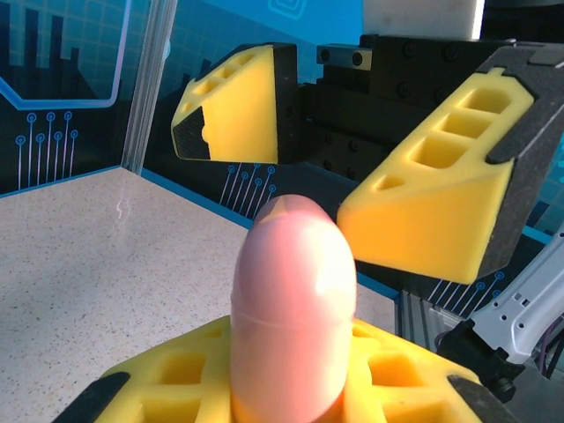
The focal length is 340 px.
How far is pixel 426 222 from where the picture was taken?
0.08 meters

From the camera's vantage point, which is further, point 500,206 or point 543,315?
point 543,315

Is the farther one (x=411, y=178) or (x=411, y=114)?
(x=411, y=114)

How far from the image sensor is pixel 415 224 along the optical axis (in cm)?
7.9

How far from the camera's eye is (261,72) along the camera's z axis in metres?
0.15

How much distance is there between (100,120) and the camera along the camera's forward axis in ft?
2.40

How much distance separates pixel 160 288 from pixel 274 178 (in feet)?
1.23

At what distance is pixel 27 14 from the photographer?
1.688 feet

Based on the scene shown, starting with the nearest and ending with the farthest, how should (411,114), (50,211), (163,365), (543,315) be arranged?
(163,365) < (411,114) < (543,315) < (50,211)

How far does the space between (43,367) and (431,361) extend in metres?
0.42

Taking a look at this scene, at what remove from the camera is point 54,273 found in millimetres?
468

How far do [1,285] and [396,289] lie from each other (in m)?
0.71

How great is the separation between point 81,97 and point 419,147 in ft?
2.46

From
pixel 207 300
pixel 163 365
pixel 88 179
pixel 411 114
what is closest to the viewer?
pixel 163 365

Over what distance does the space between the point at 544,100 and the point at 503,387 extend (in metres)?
0.44

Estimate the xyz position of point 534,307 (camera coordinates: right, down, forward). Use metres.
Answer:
(0.287, 0.110, 0.386)

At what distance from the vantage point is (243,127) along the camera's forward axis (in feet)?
0.52

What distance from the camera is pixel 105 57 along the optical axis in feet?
2.21

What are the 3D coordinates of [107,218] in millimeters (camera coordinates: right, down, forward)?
(-319, 13, 625)

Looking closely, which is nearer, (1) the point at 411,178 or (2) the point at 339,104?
(1) the point at 411,178

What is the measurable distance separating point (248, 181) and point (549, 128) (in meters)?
0.75

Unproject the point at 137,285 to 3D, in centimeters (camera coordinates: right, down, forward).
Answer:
(-21.4, 11.1, 50.5)

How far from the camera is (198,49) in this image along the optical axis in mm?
750
